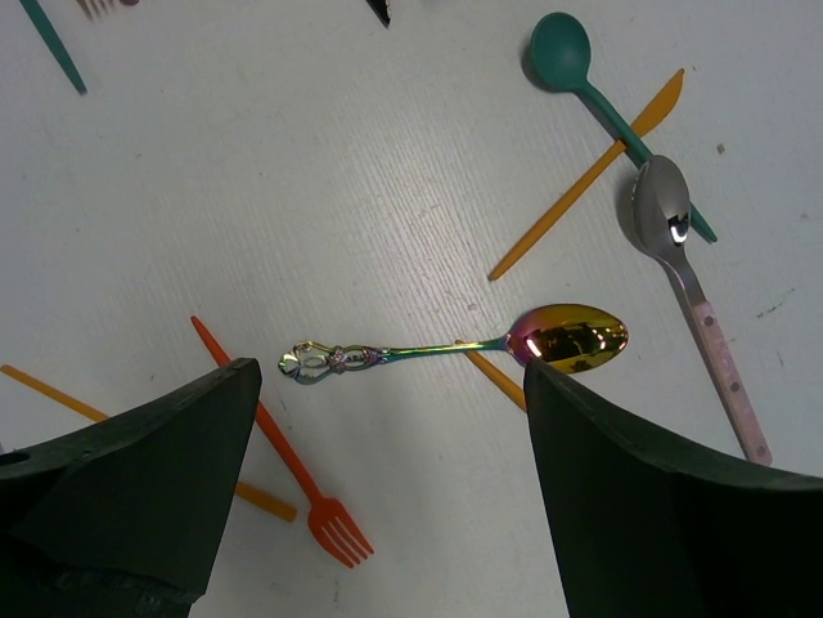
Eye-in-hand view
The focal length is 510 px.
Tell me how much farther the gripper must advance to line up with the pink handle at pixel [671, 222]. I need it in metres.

about 0.159 metres

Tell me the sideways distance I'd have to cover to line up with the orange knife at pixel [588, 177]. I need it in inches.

4.6 inches right

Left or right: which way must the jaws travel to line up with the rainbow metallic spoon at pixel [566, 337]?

right

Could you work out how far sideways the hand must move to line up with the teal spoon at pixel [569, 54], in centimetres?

10.2 centimetres right

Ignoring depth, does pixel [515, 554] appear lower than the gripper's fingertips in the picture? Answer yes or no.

yes

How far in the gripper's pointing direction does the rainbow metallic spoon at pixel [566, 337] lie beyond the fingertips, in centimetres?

about 9.6 centimetres

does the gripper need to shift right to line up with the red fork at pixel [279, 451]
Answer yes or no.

no

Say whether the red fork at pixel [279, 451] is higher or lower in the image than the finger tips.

lower

